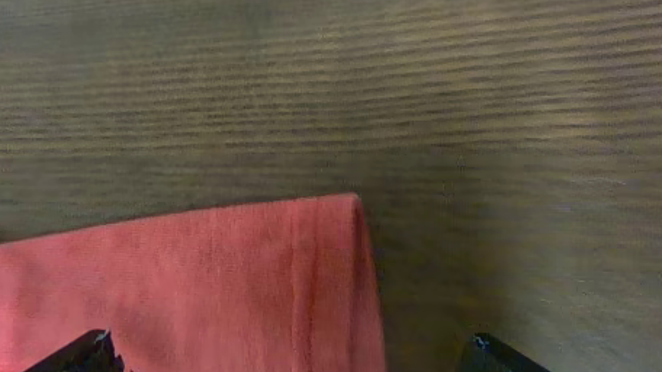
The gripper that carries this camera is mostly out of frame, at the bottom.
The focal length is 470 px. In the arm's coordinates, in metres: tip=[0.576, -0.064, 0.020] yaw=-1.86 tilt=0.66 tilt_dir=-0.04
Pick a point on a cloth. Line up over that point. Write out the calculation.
Cloth: pixel (228, 291)
Spot straight below the gripper: (305, 341)
Offset right in the image ≈ -0.020 m
Offset up in the image ≈ 0.013 m
Image right, in the arm's axes = (cos(yaw), sin(yaw)) = (cos(-1.86), sin(-1.86)) = (-0.285, -0.958)
Image up, in the arm's axes = (-sin(yaw), cos(yaw)) = (0.958, -0.285)
Move = offset right * image right + offset up * image up = -0.020 * (-0.285, -0.958) + 0.013 * (0.958, -0.285) = (0.018, 0.015) m
New position = tip + move = (0.576, -0.064) + (0.018, 0.015) = (0.594, -0.049) m
Length of the move = sqrt(0.018^2 + 0.015^2) = 0.023 m
Lined up before moving (within 0.02 m)? 0.023 >= 0.02, so no
